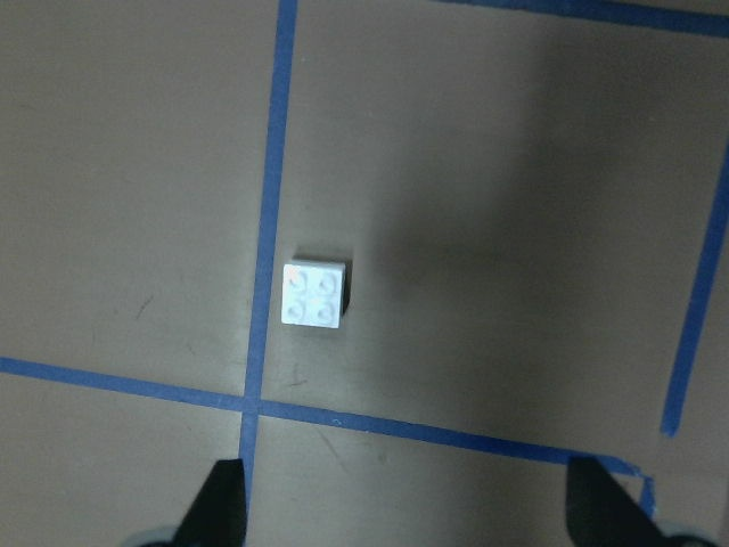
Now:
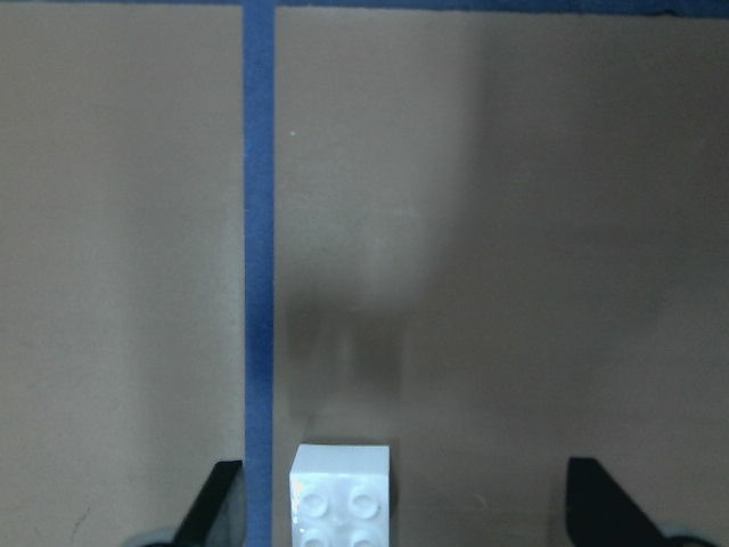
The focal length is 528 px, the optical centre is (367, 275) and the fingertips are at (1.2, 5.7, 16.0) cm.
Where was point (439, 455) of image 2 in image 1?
[375, 273]
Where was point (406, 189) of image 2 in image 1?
[370, 100]
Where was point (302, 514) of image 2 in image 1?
[289, 291]
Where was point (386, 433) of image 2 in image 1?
[344, 256]
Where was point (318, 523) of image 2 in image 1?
[298, 298]
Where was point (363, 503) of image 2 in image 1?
[326, 286]
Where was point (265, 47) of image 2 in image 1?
[293, 7]
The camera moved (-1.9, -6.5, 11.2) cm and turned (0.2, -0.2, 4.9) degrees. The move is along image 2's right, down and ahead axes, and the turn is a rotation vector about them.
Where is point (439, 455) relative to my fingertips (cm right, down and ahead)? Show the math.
Same point in image 1: (375, 273)
Lens distortion: small
Without the rotation = (375, 273) rotated by (-0.2, 0.2, -4.9) degrees = (377, 274)
Parallax in y = 274 - 455 = -181 px
Pixels from centre = 274 - 275 = -1 px
Depth = (focal length * move down - pixels from centre * move ahead) / parallax = (528 * (-6.5) - (-1) * 11.2) / (-181) = (-3432 - (-11.2)) / (-181) = -3420.8 / (-181) = 18.9 cm
Right of the camera = (x - centre x) * depth / focal length = (439 - 367) * 18.9 / 528 = 2.6 cm
Down from the camera = (y - centre y) * depth / focal length = (455 - 275) * 18.9 / 528 = 6.4 cm
Offset = (right, down, depth) - fingertips = (2.6, 6.4, 18.9) - (1.2, 5.7, 16.0) = (1.4, 0.7, 2.9) cm
Between the fingers? no
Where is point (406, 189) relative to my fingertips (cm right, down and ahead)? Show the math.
Same point in image 1: (370, 100)
Lens distortion: small
Without the rotation = (370, 100) rotated by (-0.2, 0.2, -4.9) degrees = (357, 102)
Parallax in y = 102 - 189 = -87 px
Pixels from centre = 102 - 275 = -173 px
Depth = (focal length * move down - pixels from centre * move ahead) / parallax = (528 * (-6.5) - (-173) * 11.2) / (-87) = (-3432 - (-1937.6)) / (-87) = -1494.4 / (-87) = 17.2 cm
Right of the camera = (x - centre x) * depth / focal length = (406 - 367) * 17.2 / 528 = 1.3 cm
Down from the camera = (y - centre y) * depth / focal length = (189 - 275) * 17.2 / 528 = -2.8 cm
Offset = (right, down, depth) - fingertips = (1.3, -2.8, 17.2) - (1.2, 5.7, 16.0) = (0.1, -8.5, 1.2) cm
Between the fingers? no
